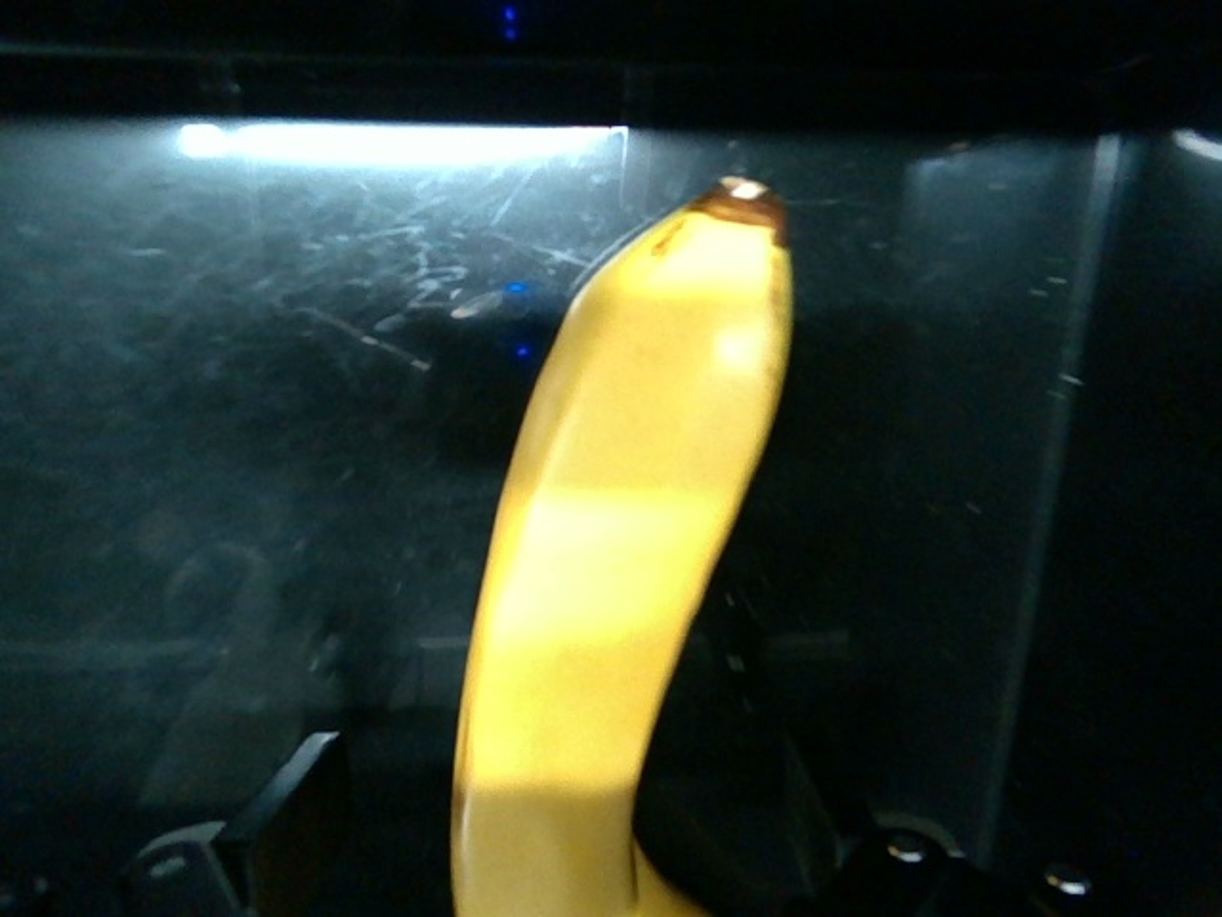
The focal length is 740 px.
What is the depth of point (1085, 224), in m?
0.139
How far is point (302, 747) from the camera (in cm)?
13.9
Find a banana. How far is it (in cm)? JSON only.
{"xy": [631, 572], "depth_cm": 11.4}
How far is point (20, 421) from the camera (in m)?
0.133
